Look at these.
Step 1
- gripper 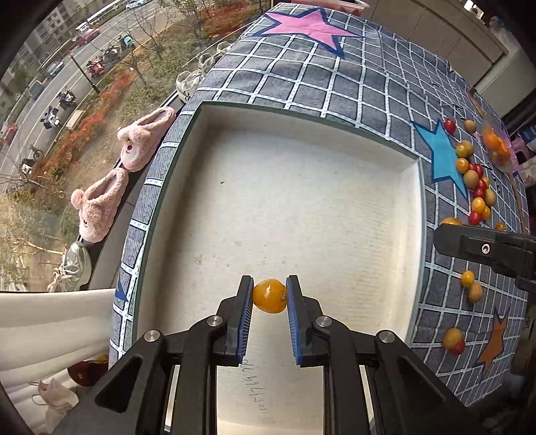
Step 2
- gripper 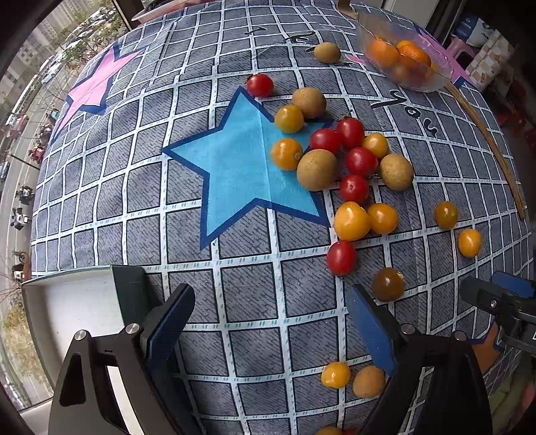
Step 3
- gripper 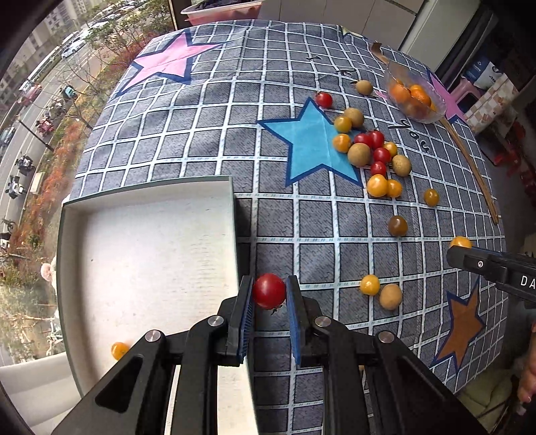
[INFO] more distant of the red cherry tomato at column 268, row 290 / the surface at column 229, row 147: The surface at column 229, row 147.
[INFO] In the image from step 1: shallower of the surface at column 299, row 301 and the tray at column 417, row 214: The surface at column 299, row 301.
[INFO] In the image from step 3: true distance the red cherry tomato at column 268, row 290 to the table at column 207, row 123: 21 centimetres.
